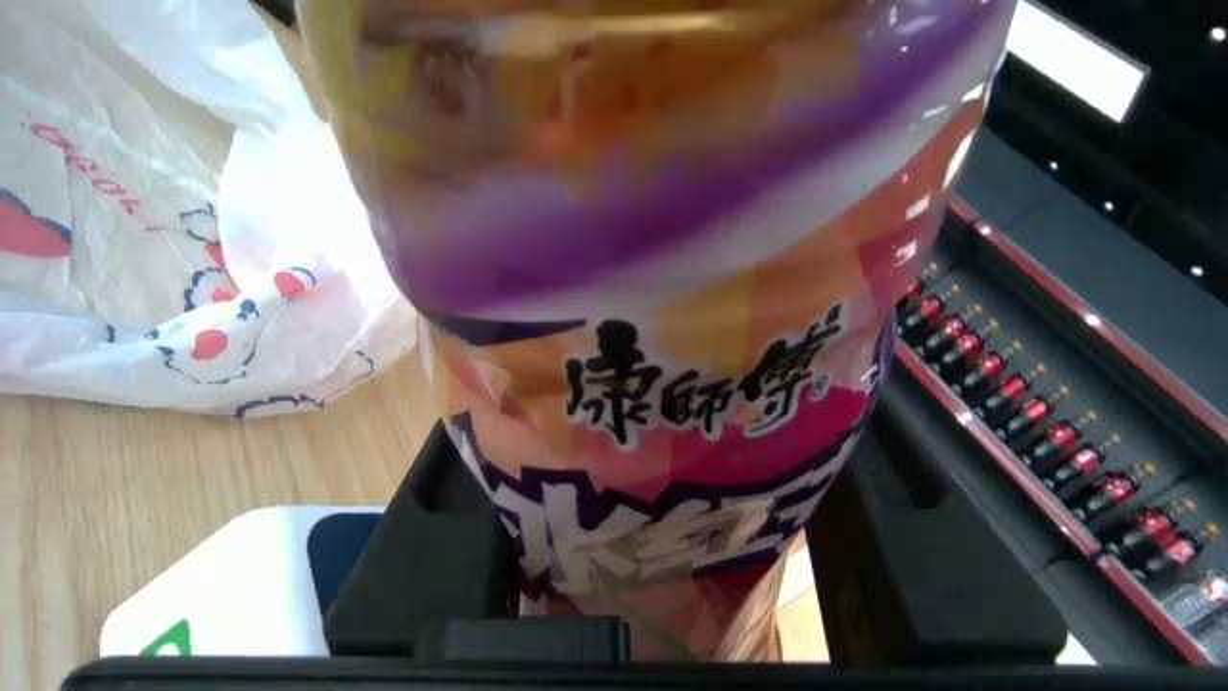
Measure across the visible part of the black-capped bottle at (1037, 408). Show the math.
Real size ≈ 21.7 cm
Edges: (1000, 437), (1065, 388)
Size in pixels = √((1065 - 1000)² + (437 - 388)²) = 81 px
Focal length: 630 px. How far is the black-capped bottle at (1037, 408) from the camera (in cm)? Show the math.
Distance from the camera = focal length × real size / size in pixels = 630 × 21.7 / 81 = 168.8 cm
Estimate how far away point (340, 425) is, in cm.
28.4
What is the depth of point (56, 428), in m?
0.187
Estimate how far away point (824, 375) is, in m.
0.066
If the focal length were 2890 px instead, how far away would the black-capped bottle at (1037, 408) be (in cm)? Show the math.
Distance from the camera = focal length × real size / size in pixels = 2890 × 21.7 / 81 = 774.2 cm
